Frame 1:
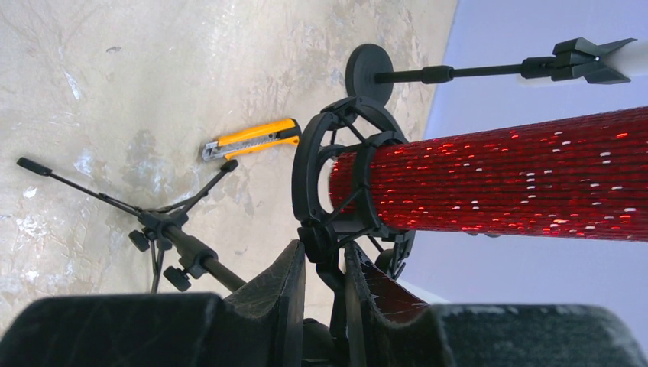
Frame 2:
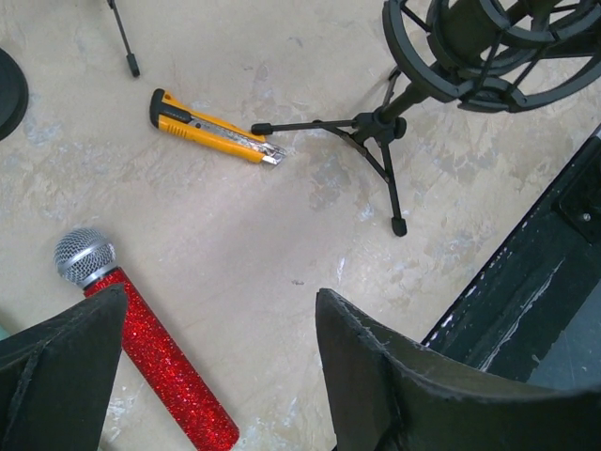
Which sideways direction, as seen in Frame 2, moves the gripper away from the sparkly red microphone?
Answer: right
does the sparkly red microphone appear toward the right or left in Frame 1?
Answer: right
